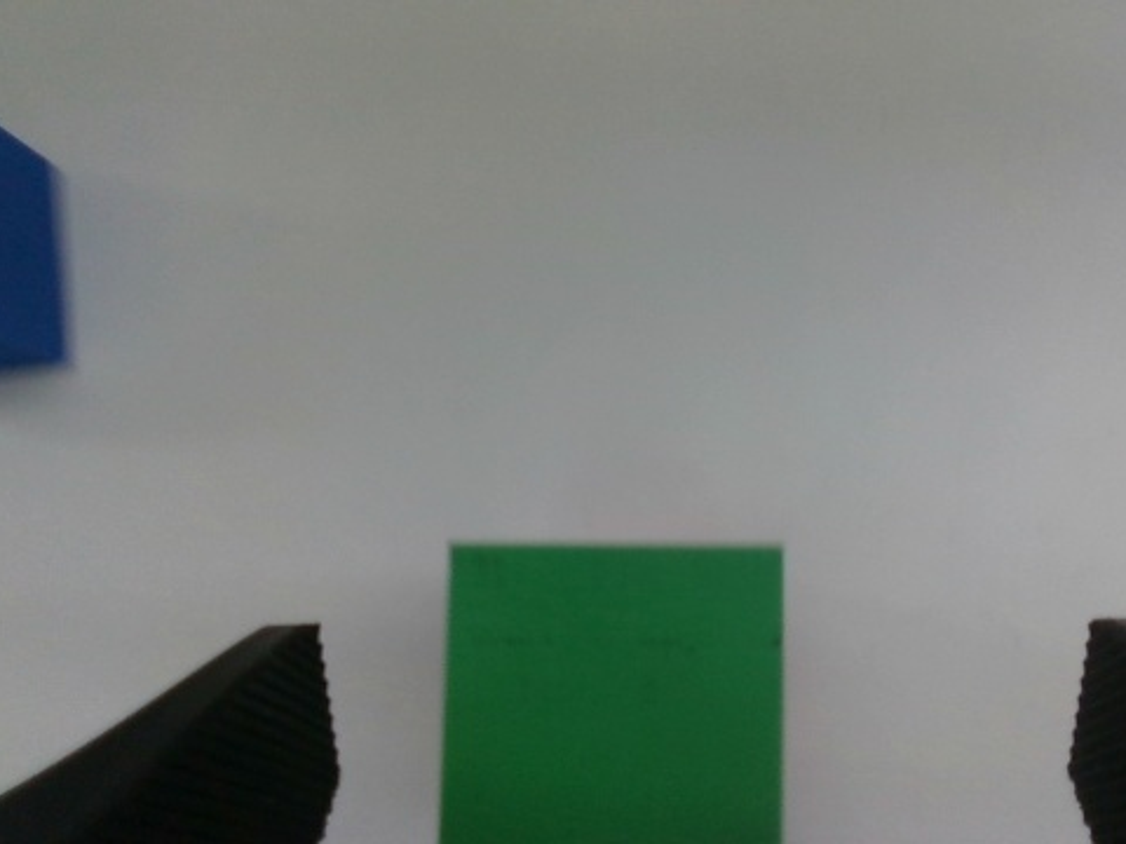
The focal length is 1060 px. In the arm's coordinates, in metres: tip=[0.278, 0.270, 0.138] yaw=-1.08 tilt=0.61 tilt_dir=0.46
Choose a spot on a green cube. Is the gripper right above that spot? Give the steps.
Green cube: at (611, 739)
Where the gripper would land: (700, 711)
Offset right in the image: about -0.013 m
Offset up in the image: about -0.005 m
Image right, in the arm's axes = (cos(yaw), sin(yaw)) = (cos(-1.08), sin(-1.08)) = (0.471, -0.882)
Image up, in the arm's axes = (-sin(yaw), cos(yaw)) = (0.882, 0.471)
Move = offset right * image right + offset up * image up = -0.013 * (0.471, -0.882) + (-0.005) * (0.882, 0.471) = (-0.011, 0.009) m
New position = tip + move = (0.278, 0.270) + (-0.011, 0.009) = (0.267, 0.279) m
Length of the move = sqrt((-0.011)^2 + 0.009^2) = 0.014 m
Lined up (within 0.02 m)? 0.014 < 0.02, so yes
